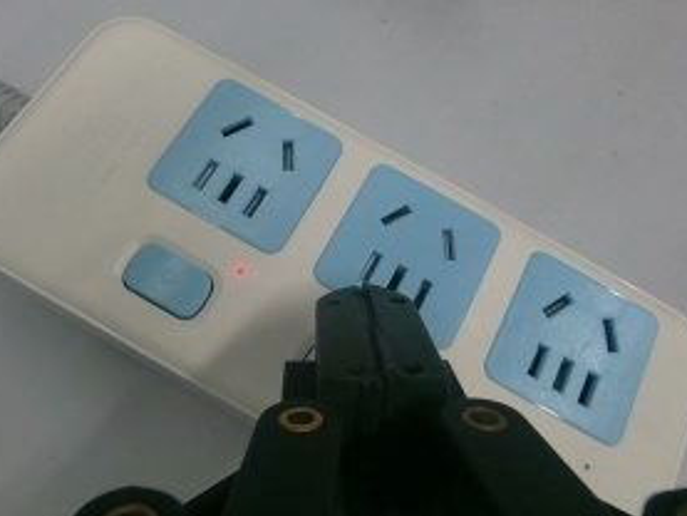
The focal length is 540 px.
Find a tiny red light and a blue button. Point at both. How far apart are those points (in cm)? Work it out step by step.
Tiny red light: pixel (241, 269), depth ≈ 11.7 cm
Blue button: pixel (167, 281), depth ≈ 11.4 cm
Difference in the image plane ≈ 1.6 cm
Depth difference = 11.7 - 11.4 = 0.3 cm
Total distance = sqrt(difference in the image plane^2 + depth difference^2) = sqrt(1.6^2 + 0.3^2) = 1.6 cm
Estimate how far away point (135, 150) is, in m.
0.121
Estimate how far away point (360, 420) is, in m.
0.077
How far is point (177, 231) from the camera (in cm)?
11.7
